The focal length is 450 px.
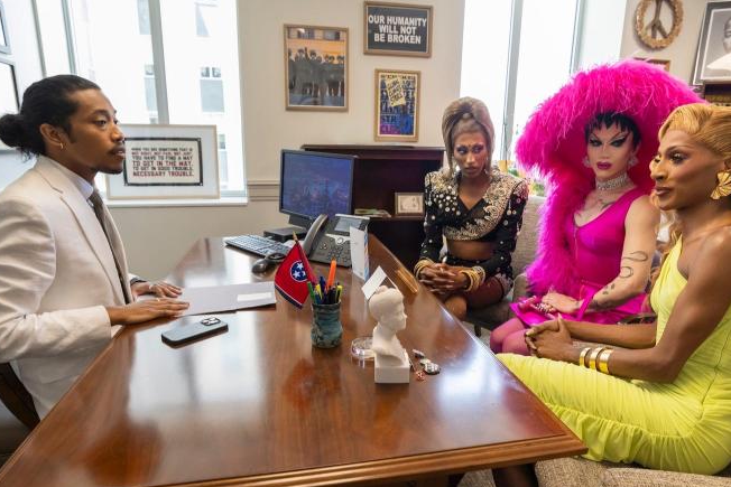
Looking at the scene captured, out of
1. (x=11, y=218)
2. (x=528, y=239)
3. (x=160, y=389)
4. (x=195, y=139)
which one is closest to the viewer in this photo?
(x=160, y=389)

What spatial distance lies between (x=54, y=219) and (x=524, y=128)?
1.66 metres

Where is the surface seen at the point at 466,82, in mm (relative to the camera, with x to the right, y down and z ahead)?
(880, -1374, 3879)

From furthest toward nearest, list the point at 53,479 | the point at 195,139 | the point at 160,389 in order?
the point at 195,139 → the point at 160,389 → the point at 53,479

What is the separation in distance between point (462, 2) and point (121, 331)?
10.7ft

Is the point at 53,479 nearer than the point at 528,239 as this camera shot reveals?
Yes

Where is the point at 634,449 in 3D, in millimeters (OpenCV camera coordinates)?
(651, 500, 1025)

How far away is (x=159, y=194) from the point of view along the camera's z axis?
134 inches

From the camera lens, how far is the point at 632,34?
3.56m

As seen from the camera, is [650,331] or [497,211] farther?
[497,211]

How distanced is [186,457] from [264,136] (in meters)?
2.92

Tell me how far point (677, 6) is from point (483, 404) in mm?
4152

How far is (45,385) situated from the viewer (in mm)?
1188

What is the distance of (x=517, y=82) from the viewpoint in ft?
13.0

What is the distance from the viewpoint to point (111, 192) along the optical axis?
10.9ft

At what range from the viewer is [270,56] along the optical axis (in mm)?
3233

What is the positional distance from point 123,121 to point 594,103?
130 inches

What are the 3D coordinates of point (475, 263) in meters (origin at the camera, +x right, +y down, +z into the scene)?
(0.52, 0.10, 2.05)

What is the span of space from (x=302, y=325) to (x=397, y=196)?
6.42 feet

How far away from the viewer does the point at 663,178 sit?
3.64ft

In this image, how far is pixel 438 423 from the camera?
0.74 metres

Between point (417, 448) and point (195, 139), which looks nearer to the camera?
point (417, 448)

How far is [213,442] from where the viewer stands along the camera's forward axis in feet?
2.29
